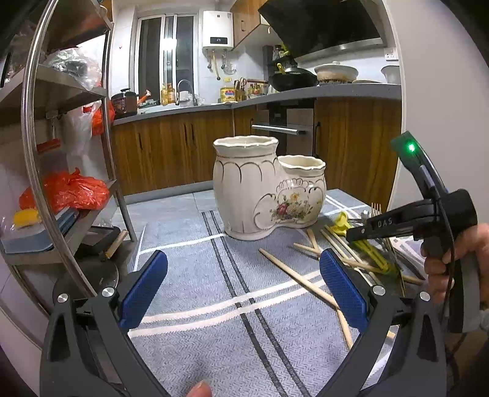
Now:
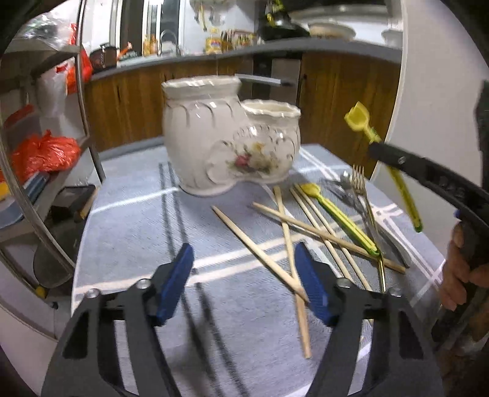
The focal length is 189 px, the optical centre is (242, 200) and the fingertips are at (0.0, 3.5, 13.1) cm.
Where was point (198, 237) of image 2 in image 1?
[251, 274]
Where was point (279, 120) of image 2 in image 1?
[310, 172]
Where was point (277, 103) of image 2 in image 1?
[303, 156]
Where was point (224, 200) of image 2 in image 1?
[267, 243]
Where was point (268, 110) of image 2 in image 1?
[301, 166]
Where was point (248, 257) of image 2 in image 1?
[295, 287]
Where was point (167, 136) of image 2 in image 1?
[217, 188]
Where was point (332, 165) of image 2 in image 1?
[353, 206]
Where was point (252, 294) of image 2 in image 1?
[302, 314]
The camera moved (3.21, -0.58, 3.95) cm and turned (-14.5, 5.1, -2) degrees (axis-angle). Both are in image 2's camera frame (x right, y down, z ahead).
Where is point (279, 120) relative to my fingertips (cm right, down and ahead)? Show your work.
In image 1: (310, 172)
Lens distortion: too large to triangulate
Estimated depth ≈ 19.3 cm
Right of the camera ≈ 4.2 cm
Down from the camera ≈ -8.9 cm
From the fingertips = (right, down, depth) - fingertips = (4.2, -8.9, 19.3) - (0.0, 3.5, 13.1) = (4.2, -12.4, 6.2) cm
Between the fingers? no
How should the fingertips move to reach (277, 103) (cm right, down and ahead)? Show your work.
In image 1: (303, 156)
Lens distortion: too large to triangulate
Estimated depth ≈ 24.4 cm
Right of the camera ≈ 5.1 cm
Down from the camera ≈ -14.1 cm
From the fingertips = (right, down, depth) - fingertips = (5.1, -14.1, 24.4) - (0.0, 3.5, 13.1) = (5.1, -17.6, 11.3) cm
Between the fingers? no
